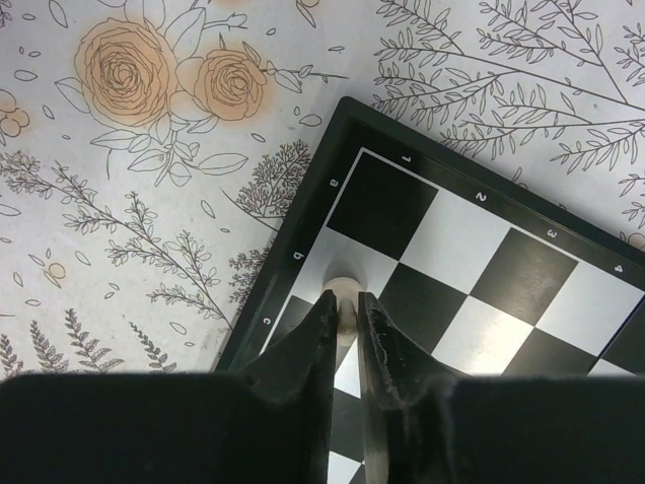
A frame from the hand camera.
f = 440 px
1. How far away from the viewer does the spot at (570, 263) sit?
16.5 cm.
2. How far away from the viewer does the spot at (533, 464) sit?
2.9 cm.
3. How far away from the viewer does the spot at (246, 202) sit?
18.5 cm.
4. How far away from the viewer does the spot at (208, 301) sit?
20.0 cm.
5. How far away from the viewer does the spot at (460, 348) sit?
17.9 cm.
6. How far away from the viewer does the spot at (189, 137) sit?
17.9 cm.
